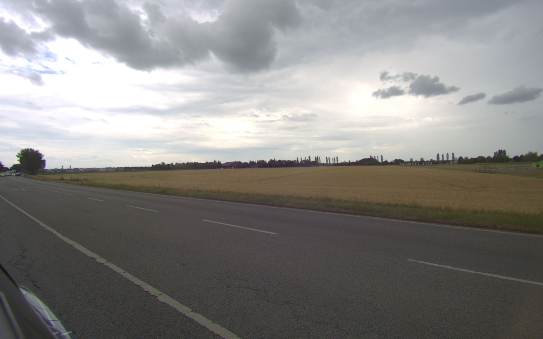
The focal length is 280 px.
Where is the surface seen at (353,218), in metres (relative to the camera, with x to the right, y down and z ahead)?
(2.74, 1.53, 8.95)

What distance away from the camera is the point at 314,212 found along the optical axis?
10301mm

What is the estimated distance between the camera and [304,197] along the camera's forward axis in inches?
621

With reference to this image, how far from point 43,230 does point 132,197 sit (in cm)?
1083

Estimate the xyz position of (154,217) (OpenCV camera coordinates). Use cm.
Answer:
(-377, 159, 941)

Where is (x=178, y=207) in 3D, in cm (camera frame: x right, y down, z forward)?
(-382, 164, 1215)

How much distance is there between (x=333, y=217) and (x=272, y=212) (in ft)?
7.60

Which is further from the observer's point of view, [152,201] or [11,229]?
[152,201]

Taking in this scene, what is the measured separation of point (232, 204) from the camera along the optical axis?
1329cm

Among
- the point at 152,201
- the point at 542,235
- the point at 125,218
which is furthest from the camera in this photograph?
the point at 152,201

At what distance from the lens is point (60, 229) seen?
7484mm

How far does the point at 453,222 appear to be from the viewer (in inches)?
309

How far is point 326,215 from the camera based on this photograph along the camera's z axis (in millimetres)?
9415

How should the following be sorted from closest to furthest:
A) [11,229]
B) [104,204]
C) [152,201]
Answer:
[11,229], [104,204], [152,201]

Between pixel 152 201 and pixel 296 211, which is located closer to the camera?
pixel 296 211

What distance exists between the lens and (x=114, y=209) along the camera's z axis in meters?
11.8

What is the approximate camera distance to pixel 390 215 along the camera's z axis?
29.9 ft

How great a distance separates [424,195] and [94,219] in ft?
50.9

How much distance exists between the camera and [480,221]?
767 cm

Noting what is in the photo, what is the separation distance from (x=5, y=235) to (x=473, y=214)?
12.9 metres

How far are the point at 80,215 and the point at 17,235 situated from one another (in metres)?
3.47

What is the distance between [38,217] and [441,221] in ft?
42.3

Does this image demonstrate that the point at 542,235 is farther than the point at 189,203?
No
